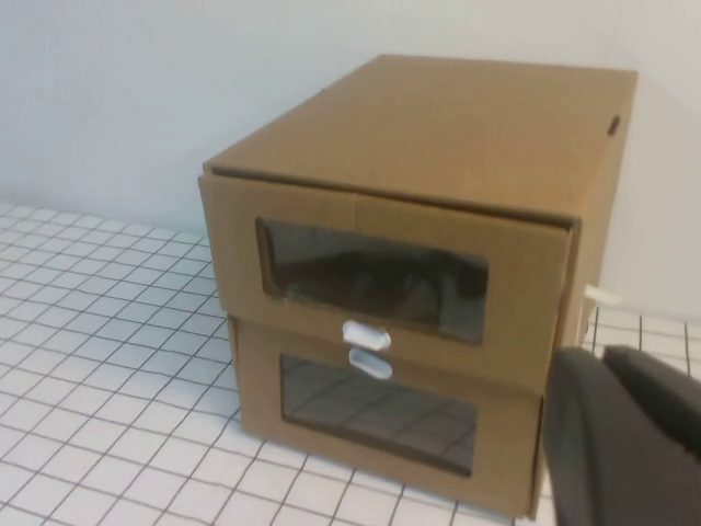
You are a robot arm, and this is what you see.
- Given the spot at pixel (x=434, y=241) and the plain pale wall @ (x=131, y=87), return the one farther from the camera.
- Looks like the plain pale wall @ (x=131, y=87).
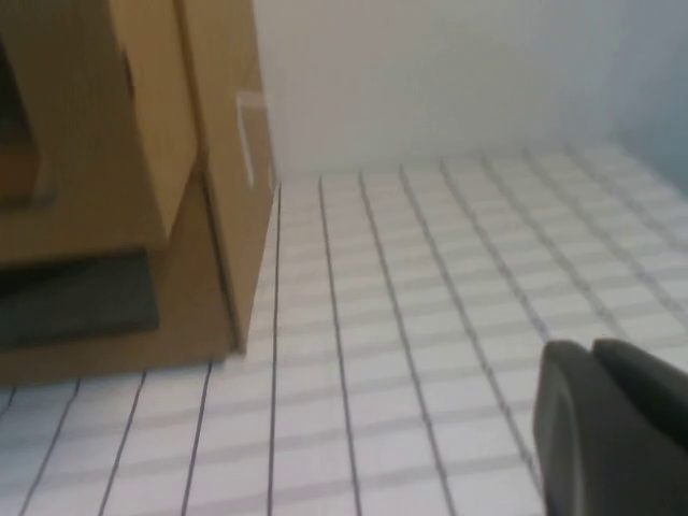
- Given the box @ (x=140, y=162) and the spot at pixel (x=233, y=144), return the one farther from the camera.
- Looks like the spot at pixel (x=233, y=144).
